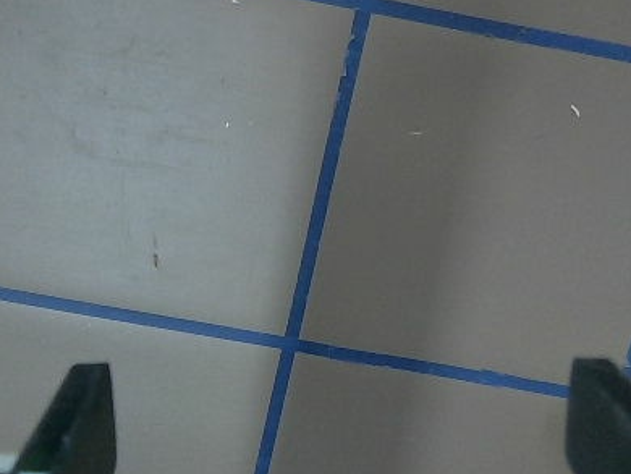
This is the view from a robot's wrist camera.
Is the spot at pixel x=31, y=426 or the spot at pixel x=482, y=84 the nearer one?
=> spot at pixel x=482, y=84
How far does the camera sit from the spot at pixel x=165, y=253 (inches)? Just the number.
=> 20.1
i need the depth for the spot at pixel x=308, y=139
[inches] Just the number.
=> 19.2
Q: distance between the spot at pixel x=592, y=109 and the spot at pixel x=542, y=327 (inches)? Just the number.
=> 6.1
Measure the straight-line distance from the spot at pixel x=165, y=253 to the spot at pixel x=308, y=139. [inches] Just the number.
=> 4.9
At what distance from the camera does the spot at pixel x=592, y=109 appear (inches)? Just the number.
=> 19.2
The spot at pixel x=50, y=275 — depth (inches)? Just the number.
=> 20.2
